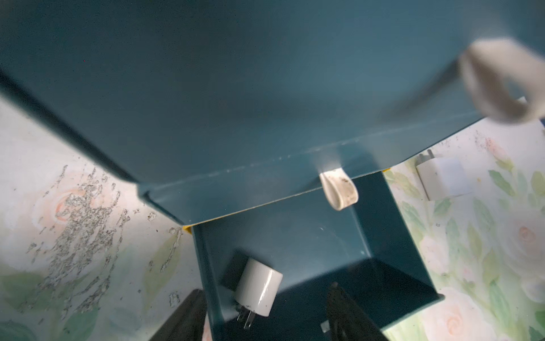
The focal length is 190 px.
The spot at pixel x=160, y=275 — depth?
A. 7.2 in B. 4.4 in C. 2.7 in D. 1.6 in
A
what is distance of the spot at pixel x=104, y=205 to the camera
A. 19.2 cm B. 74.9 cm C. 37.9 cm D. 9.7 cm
A
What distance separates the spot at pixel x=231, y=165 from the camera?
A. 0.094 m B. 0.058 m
B
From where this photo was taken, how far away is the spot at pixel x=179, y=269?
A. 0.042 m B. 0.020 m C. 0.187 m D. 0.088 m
C
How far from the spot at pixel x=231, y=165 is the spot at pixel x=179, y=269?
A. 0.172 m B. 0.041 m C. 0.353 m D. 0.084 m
A
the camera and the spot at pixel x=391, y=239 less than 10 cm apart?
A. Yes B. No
B
